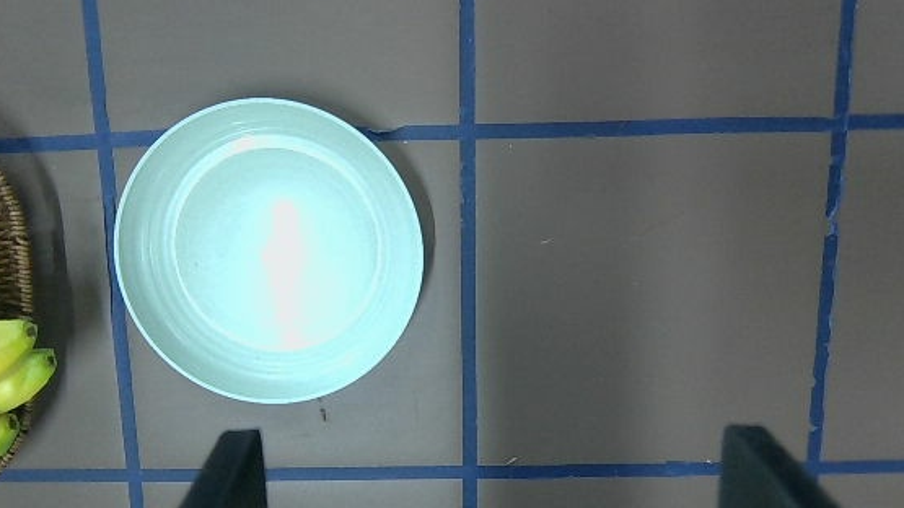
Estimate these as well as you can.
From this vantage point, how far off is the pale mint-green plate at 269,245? Somewhere near 19.8 inches.
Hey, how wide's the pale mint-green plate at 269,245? Around 7.7 inches, I'd say.
